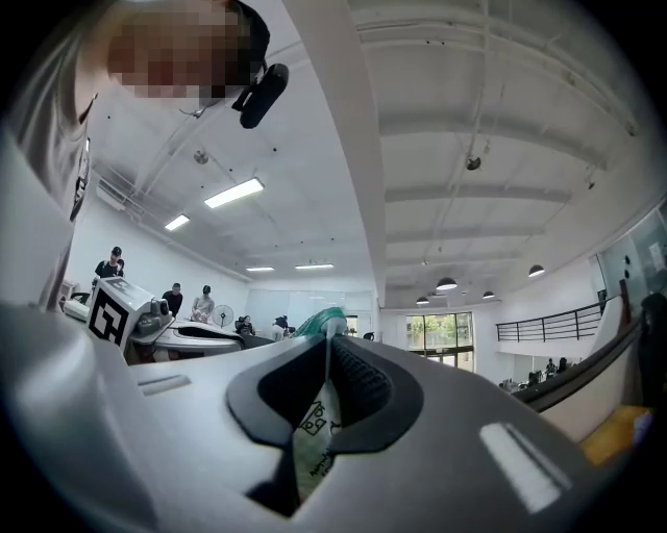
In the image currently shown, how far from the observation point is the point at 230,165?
2.394 m

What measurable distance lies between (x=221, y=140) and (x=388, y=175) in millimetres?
2961

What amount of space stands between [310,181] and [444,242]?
410.4 centimetres

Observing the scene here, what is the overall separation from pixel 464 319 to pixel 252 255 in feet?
32.060

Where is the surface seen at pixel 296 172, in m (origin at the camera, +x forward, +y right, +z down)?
(2.649, -0.656, -1.657)

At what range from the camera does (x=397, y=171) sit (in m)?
2.467

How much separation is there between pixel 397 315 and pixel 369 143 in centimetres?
731.4

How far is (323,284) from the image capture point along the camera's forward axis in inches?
222.07

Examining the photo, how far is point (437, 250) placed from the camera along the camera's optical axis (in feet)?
15.056

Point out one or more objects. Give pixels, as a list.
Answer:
- pouch (312, 416)

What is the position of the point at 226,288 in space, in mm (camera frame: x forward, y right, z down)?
(5789, -4353, 1108)

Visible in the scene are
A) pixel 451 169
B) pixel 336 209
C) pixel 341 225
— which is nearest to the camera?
pixel 451 169

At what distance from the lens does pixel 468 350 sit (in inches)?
206.72

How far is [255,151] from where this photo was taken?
7.182 ft

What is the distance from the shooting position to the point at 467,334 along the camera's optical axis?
216.02 inches

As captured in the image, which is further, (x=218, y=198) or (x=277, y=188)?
(x=277, y=188)

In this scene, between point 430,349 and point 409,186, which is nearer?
point 409,186

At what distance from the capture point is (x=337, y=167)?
250.9 cm
